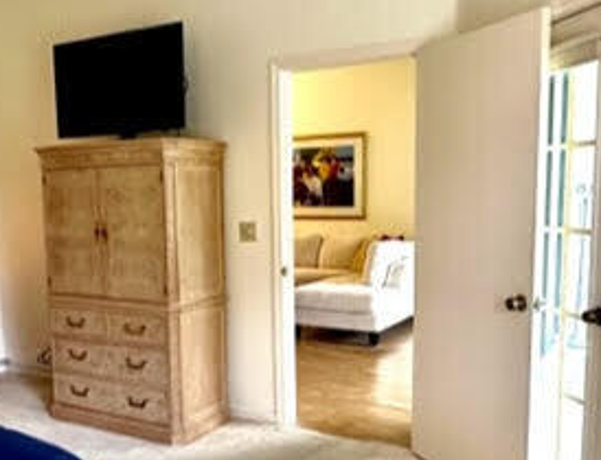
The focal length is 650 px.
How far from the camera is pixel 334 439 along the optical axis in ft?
11.6

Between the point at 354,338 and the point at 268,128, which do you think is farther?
the point at 354,338

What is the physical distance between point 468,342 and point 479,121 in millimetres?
965

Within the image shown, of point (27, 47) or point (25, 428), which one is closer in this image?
point (25, 428)

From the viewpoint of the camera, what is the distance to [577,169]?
2.54 m

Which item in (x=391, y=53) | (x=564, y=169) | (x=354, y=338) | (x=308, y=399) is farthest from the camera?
(x=354, y=338)

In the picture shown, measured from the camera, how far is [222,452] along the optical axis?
3.36 meters

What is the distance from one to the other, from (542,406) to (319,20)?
219 centimetres

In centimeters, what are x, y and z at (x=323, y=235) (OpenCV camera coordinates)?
(25, 8, 703)

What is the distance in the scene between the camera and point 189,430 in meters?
3.51

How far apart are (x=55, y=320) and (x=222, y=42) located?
6.21 ft

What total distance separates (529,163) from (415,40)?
1.01 metres

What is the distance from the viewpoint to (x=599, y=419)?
7.78ft

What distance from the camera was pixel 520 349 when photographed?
259 cm

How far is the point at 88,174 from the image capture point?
3.62m

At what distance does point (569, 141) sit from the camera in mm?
2595

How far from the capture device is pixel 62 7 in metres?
4.29

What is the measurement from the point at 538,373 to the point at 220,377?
6.23 feet

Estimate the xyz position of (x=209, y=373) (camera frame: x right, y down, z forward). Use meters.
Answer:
(-0.53, 0.84, 3.71)

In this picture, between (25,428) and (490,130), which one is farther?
(25,428)

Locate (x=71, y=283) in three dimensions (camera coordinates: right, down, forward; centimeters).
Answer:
(-133, 32, 376)

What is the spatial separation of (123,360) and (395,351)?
2511 millimetres

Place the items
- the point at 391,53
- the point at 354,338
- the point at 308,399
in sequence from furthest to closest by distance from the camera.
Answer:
the point at 354,338 > the point at 308,399 > the point at 391,53
